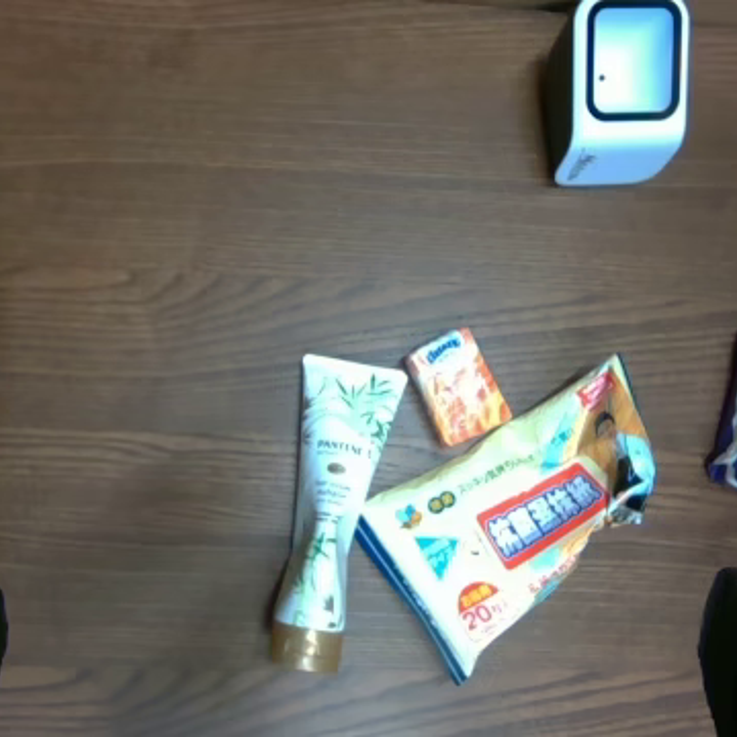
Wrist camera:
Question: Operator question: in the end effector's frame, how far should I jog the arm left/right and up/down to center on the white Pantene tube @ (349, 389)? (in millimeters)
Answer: right: 6 / down: 152

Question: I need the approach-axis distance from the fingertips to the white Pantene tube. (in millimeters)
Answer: 355

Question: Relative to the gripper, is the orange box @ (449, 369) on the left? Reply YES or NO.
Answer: NO

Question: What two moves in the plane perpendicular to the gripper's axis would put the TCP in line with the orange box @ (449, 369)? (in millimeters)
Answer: right: 79 / down: 140

